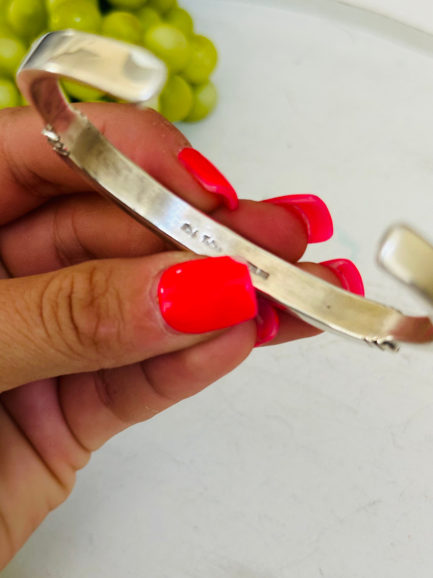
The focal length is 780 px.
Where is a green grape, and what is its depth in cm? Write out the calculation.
Position in the image: (168, 46)
Edge pixels: (151, 28), (186, 65)
Span in pixels = √((186 − 151)² + (65 − 28)²) = 51 px
Physical span ≈ 2.0 cm
Depth = focal length × physical span / span in pixels = 780 × 2.0 / 51 = 30.6 cm
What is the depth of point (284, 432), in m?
0.307
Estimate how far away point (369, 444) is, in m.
0.304
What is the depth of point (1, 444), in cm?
27.5
